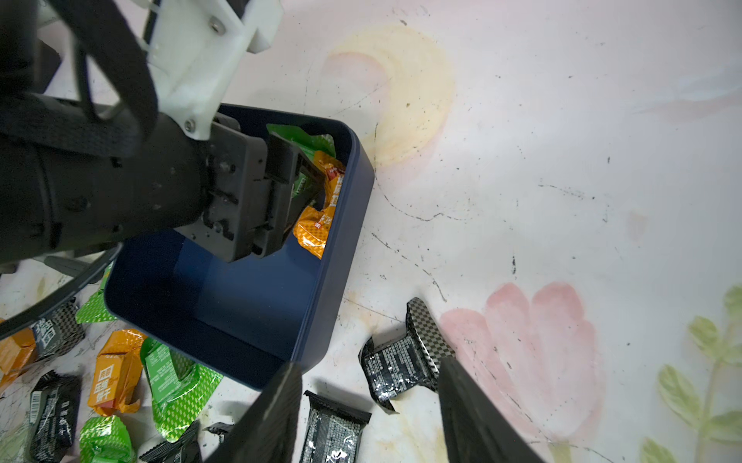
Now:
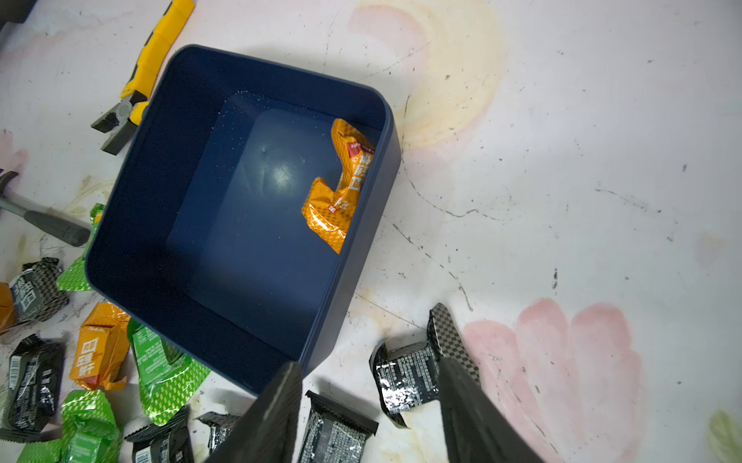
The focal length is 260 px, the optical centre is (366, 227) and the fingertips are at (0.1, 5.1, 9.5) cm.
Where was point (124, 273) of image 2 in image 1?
[138, 300]
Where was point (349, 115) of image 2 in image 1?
[326, 146]
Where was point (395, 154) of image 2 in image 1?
[367, 172]
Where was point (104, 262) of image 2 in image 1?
[120, 291]
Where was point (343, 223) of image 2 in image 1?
[327, 236]
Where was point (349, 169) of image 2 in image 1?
[330, 190]
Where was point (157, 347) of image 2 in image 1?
[168, 366]
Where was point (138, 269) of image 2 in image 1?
[150, 296]
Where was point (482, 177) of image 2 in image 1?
[443, 185]
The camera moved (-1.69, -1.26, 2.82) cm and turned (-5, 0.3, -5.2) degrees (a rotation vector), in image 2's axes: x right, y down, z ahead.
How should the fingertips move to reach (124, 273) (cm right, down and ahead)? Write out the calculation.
Match in image 1: (138, 300)
Lens distortion: small, but non-square pixels can throw off triangulation
Estimated depth ≈ 21.1 cm
Right of the camera ≈ -19.7 cm
Down from the camera ≈ 3.5 cm
From the fingertips = (right, down, depth) - fingertips = (-19.7, 3.5, 21.1) - (0.1, 5.1, 9.5) = (-19.8, -1.6, 11.6) cm
If I closed now, would that point be between the fingertips? no
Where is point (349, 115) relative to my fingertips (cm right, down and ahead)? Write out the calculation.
Match in image 1: (326, 146)
Lens distortion: small
Without the rotation = (326, 146) rotated by (5, -0.3, 5.2) degrees = (332, 117)
Shift in x = 332 - 349 = -17 px
Pixels from centre = 332 - 366 = -34 px
Depth = (focal length * move right - pixels from centre * move ahead) / shift = (260 * (-1.69) - (-34) * 2.82) / (-17) = (-439.4 - (-95.88)) / (-17) = -343.52 / (-17) = 20.2 cm
Right of the camera ≈ -1.3 cm
Down from the camera ≈ -8.1 cm
From the fingertips = (right, down, depth) - fingertips = (-1.3, -8.1, 20.2) - (0.1, 5.1, 9.5) = (-1.4, -13.2, 10.7) cm
If I closed now, would that point be between the fingertips? no
